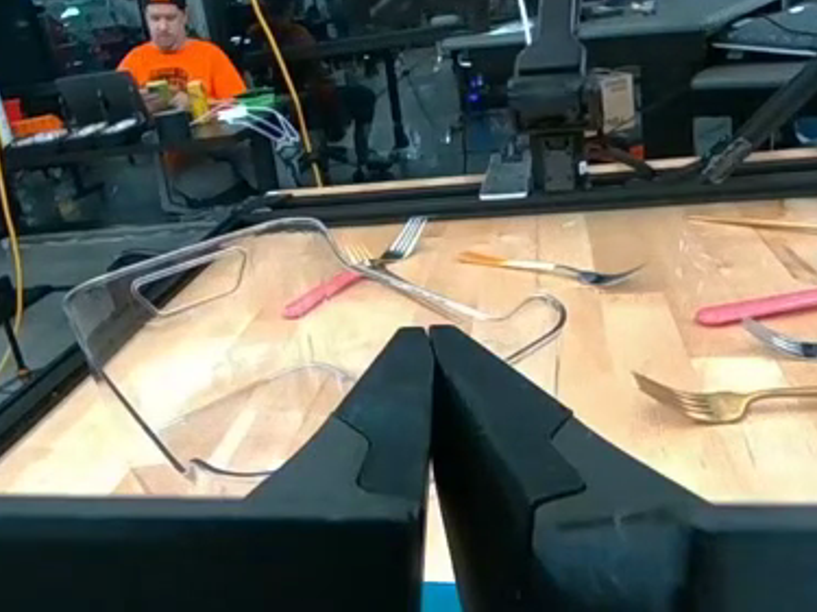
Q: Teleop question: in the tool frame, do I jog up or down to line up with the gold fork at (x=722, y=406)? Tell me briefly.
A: The gripper should go down.
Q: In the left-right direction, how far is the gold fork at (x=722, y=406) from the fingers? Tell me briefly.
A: It comes to 19 cm to the right.
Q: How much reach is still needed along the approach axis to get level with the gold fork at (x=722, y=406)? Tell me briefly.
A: About 23 cm.
